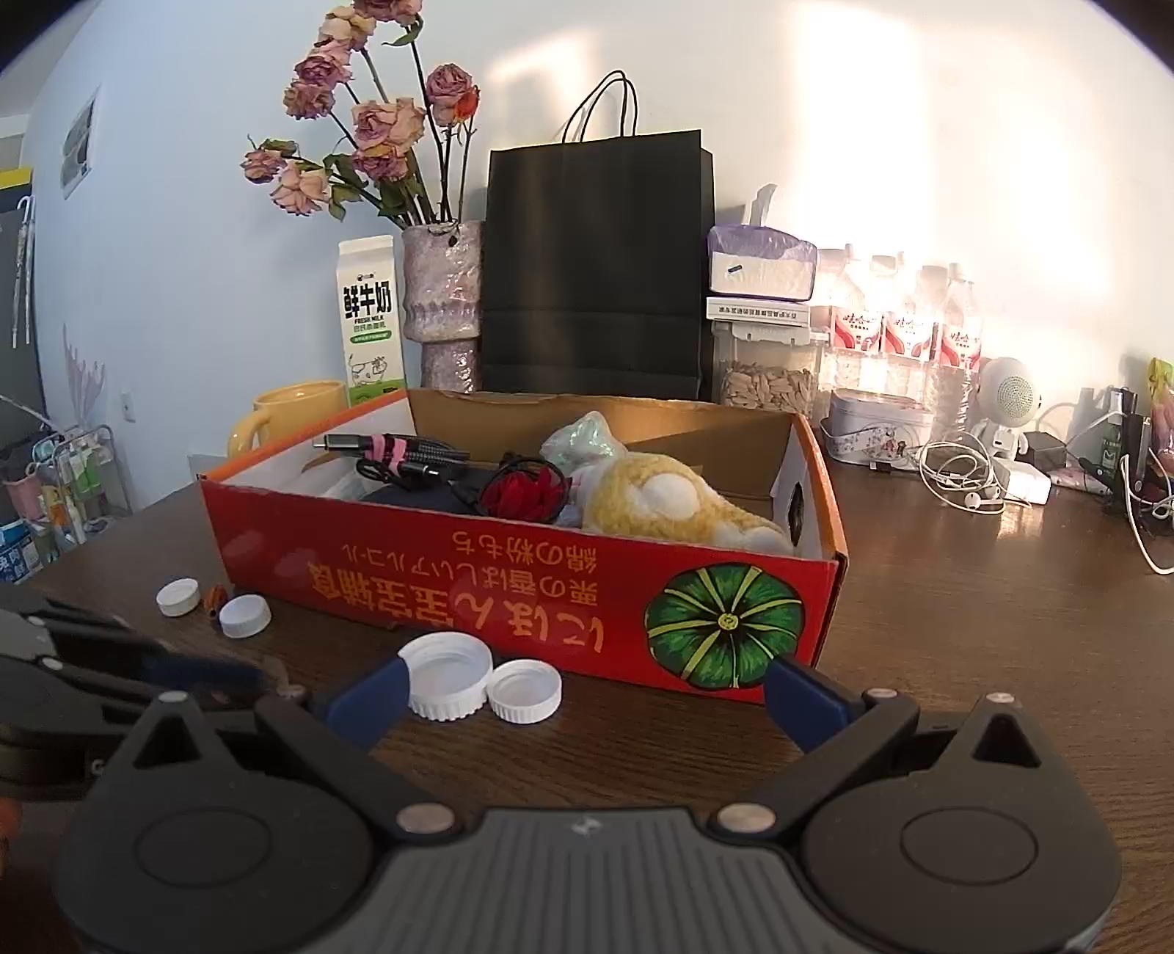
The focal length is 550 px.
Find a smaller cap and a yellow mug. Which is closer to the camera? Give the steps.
Smaller cap: at (525, 690), depth ≈ 20.7 cm
Yellow mug: at (294, 412), depth ≈ 43.0 cm
Depths: 20.7 < 43.0
Closer to the camera: smaller cap
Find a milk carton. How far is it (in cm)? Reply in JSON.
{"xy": [371, 323], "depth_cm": 58.6}
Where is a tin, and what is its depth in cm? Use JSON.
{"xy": [874, 434], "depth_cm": 47.4}
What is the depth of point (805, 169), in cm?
49.6
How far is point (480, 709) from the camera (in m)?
0.21
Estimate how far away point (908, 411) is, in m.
0.46
